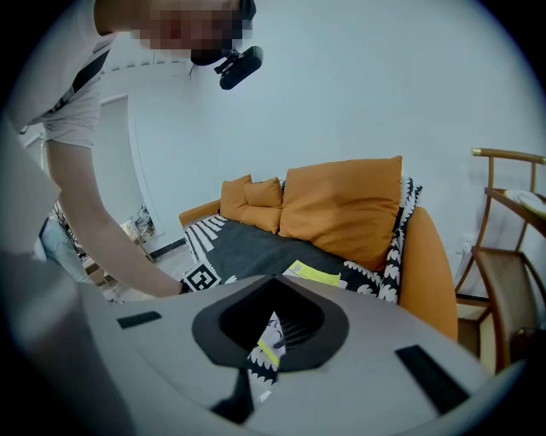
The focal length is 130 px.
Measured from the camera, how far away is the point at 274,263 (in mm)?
476

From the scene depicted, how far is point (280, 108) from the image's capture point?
683 mm

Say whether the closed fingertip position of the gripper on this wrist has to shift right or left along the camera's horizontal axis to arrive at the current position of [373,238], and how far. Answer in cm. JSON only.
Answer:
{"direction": "right", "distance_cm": 31.1}

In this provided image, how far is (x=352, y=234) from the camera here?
1.283 ft

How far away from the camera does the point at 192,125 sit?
1581mm

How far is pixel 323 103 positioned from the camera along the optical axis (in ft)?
1.665

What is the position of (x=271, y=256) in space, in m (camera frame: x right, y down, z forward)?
(-0.014, 0.180, 0.503)

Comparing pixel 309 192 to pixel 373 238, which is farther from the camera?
pixel 309 192

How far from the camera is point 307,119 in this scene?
0.605 metres

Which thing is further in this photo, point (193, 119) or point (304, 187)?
point (193, 119)

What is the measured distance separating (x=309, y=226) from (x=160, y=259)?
79.13 inches

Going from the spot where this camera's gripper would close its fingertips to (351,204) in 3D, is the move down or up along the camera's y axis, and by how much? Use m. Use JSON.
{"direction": "up", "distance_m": 0.079}

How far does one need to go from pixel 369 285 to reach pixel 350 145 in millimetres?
578

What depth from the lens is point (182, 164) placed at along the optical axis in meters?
1.598

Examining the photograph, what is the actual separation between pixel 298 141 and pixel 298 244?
0.581 m

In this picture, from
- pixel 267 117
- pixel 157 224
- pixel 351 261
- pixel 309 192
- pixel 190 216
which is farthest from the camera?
pixel 157 224

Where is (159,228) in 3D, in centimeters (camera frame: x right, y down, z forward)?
(-163.1, 23.1, 144.3)

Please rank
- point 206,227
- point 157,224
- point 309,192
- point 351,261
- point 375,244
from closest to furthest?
point 375,244, point 351,261, point 309,192, point 206,227, point 157,224

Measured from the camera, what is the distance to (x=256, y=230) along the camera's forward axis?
2.664 feet

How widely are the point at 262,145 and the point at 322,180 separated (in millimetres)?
624

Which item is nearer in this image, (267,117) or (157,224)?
(267,117)

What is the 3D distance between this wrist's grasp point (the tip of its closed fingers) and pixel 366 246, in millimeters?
388

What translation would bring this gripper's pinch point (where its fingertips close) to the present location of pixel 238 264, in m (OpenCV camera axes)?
(-0.151, 0.173, 0.417)

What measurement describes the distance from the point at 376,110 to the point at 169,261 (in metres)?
2.271

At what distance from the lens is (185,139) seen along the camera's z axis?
1558 mm

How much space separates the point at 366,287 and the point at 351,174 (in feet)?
1.208

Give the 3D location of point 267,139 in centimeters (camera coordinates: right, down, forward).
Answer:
(-5.5, -52.4, 84.9)
